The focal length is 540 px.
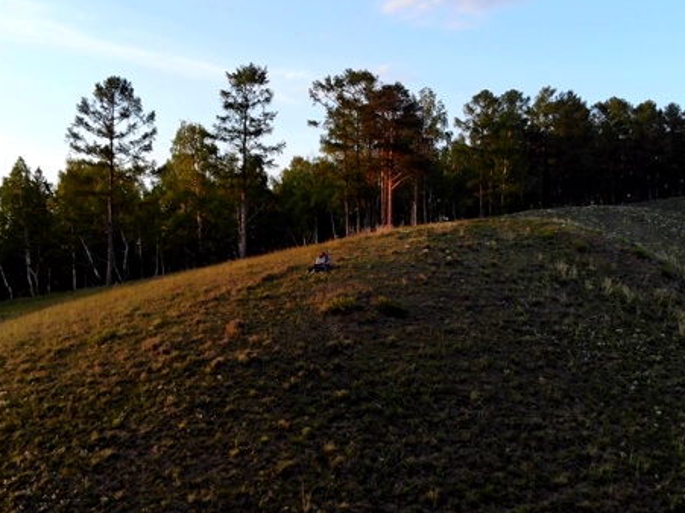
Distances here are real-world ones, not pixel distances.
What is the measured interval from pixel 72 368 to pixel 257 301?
7.35 m

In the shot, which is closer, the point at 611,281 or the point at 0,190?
the point at 611,281

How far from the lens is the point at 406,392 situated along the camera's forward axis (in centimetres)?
1445

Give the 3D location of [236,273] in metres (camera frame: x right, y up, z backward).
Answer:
(-5.53, -0.90, -27.60)

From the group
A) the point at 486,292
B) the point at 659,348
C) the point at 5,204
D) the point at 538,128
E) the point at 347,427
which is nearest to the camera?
the point at 347,427

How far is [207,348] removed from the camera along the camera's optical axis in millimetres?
17196

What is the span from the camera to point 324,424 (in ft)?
42.9

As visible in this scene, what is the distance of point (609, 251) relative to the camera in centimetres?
2833

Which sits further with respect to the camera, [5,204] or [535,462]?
[5,204]

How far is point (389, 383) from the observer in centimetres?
1485

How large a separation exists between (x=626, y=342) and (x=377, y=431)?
10424 millimetres

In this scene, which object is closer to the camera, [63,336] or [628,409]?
[628,409]

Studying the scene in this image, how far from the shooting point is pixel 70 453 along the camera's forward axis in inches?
487

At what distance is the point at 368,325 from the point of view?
18396 mm

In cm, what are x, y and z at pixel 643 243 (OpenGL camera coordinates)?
(1977, 85, -3704)

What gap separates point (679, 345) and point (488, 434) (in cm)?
996

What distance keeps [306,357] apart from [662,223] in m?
40.4

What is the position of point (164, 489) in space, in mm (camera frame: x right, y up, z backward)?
(-3708, -4855, -11001)

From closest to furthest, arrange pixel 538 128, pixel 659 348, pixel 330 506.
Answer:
pixel 330 506, pixel 659 348, pixel 538 128

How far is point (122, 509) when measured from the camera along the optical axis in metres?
10.5

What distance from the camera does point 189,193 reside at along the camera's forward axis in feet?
178

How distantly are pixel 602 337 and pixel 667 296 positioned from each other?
6.22 meters

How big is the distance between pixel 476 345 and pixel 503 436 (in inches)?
180
